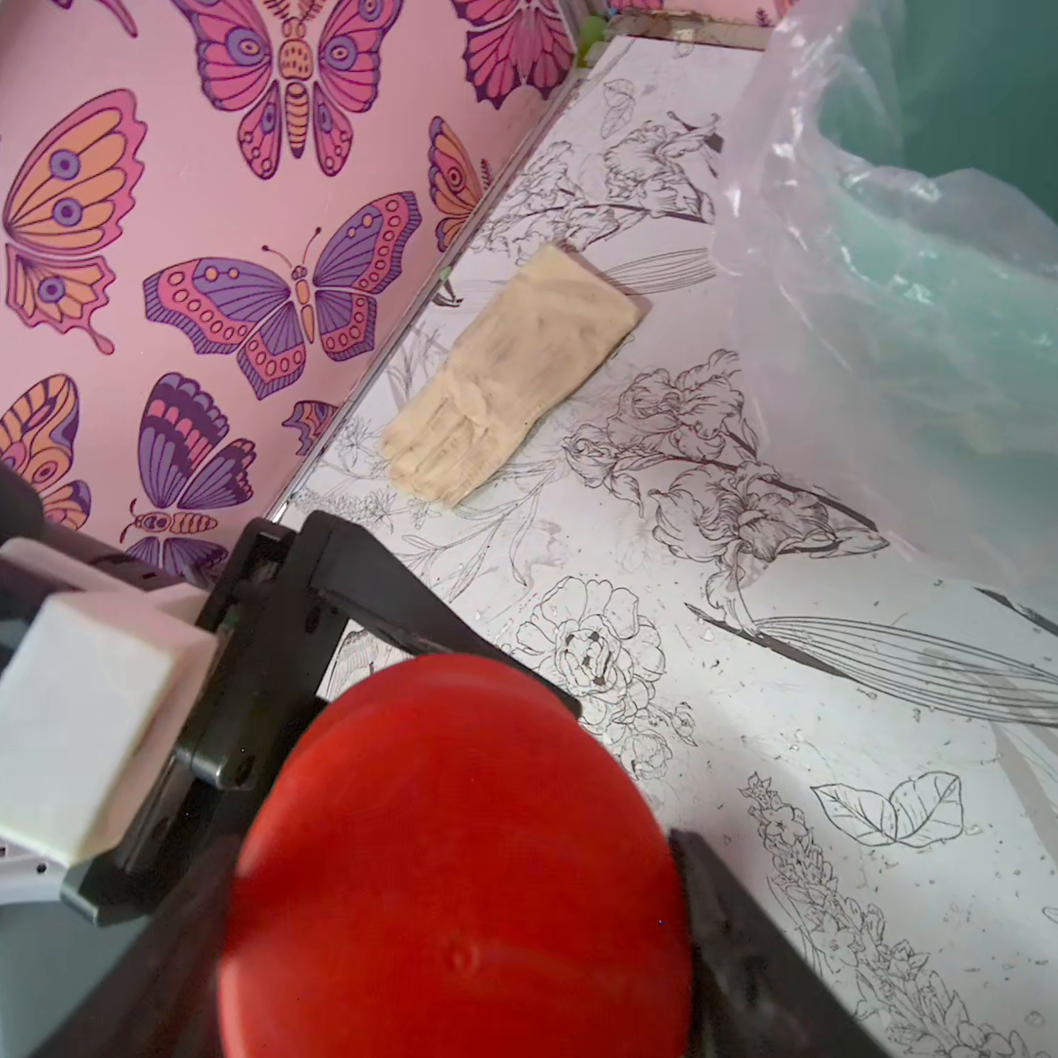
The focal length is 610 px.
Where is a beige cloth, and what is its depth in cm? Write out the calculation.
Location: (557, 320)
Edges: (403, 490), (596, 276)
Apparent size = sqrt((596 - 403)^2 + (490 - 276)^2) = 288 px
True size: about 24.1 cm
Depth = focal length * true size / apparent size = 610 * 24.1 / 288 = 51.0 cm
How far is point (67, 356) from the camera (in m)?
0.542
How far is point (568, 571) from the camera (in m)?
0.457
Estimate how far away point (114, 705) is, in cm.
8.5
